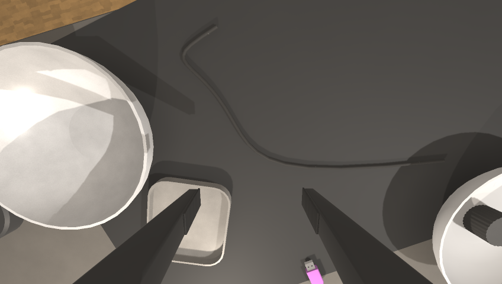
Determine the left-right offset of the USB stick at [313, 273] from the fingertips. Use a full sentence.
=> The sideways correction needed to align the end effector with the USB stick at [313, 273] is 90 mm to the right.
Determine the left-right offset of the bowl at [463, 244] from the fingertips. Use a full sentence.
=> The sideways correction needed to align the end effector with the bowl at [463, 244] is 298 mm to the right.
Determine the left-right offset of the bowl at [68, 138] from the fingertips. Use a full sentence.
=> The sideways correction needed to align the end effector with the bowl at [68, 138] is 231 mm to the left.
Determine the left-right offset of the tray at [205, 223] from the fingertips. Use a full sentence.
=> The sideways correction needed to align the end effector with the tray at [205, 223] is 63 mm to the left.
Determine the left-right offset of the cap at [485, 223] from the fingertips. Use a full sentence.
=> The sideways correction needed to align the end effector with the cap at [485, 223] is 291 mm to the right.
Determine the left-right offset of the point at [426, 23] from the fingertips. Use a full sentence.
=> The sideways correction needed to align the end effector with the point at [426, 23] is 199 mm to the right.
